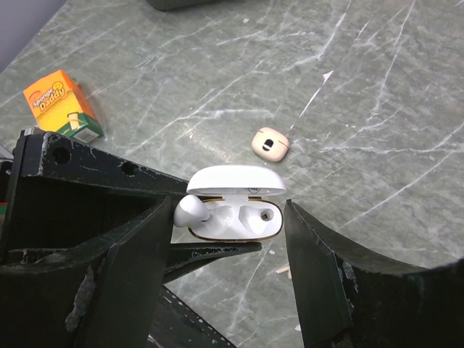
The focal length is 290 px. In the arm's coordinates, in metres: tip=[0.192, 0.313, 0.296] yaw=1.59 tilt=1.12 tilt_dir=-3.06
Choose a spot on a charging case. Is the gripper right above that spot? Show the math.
Charging case: at (242, 217)
Where the gripper would land: (229, 209)
Offset right in the image: about 0.007 m
Offset up in the image: about -0.003 m
Image right, in the arm's axes = (cos(yaw), sin(yaw)) = (cos(1.59), sin(1.59)) = (-0.019, 1.000)
Image up, in the arm's axes = (-sin(yaw), cos(yaw)) = (-1.000, -0.019)
Move = offset right * image right + offset up * image up = 0.007 * (-0.019, 1.000) + (-0.003) * (-1.000, -0.019) = (0.003, 0.007) m
Goal = tip + move = (0.192, 0.313) + (0.003, 0.007) = (0.195, 0.320) m
Length of the move = sqrt(0.003^2 + 0.007^2) = 0.008 m
Lined up (within 0.02 m)? 0.008 < 0.02, so yes
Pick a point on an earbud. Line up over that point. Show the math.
Earbud: at (191, 212)
Where the gripper would land: (229, 209)
Offset right in the image: about -0.018 m
Offset up in the image: about -0.003 m
Image right, in the arm's axes = (cos(yaw), sin(yaw)) = (cos(1.59), sin(1.59)) = (-0.019, 1.000)
Image up, in the arm's axes = (-sin(yaw), cos(yaw)) = (-1.000, -0.019)
Move = offset right * image right + offset up * image up = -0.018 * (-0.019, 1.000) + (-0.003) * (-1.000, -0.019) = (0.003, -0.018) m
Goal = tip + move = (0.192, 0.313) + (0.003, -0.018) = (0.195, 0.295) m
Length of the move = sqrt(0.003^2 + (-0.018)^2) = 0.018 m
Lined up before moving (within 0.02 m)? 0.018 < 0.02, so yes
